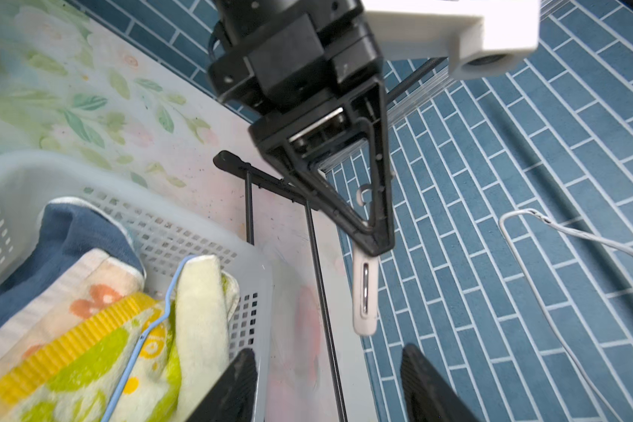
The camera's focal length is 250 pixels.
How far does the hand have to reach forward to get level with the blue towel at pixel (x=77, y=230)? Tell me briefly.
Roughly 0.134 m.

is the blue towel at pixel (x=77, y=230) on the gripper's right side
no

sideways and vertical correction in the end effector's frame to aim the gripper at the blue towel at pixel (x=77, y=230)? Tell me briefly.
The gripper should go 0.225 m left and 0.029 m down.

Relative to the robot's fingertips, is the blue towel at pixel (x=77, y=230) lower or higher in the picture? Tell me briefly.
The blue towel at pixel (x=77, y=230) is higher in the picture.

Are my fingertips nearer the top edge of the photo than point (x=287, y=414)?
Yes.

